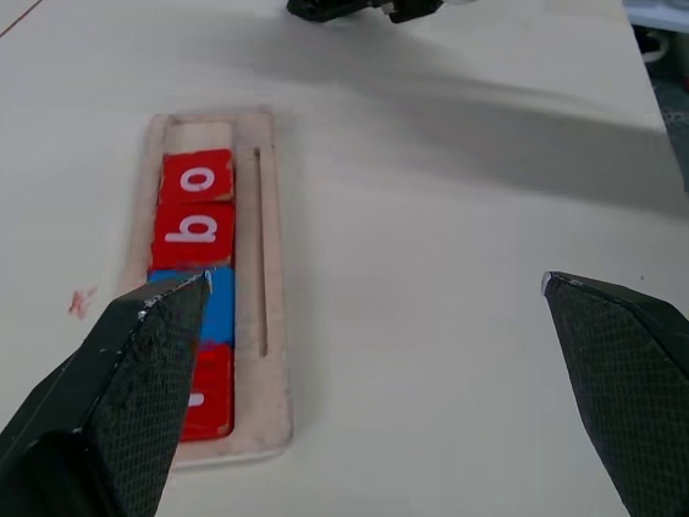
tray (x, y)	(262,263)
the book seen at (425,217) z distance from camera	Not in this picture.
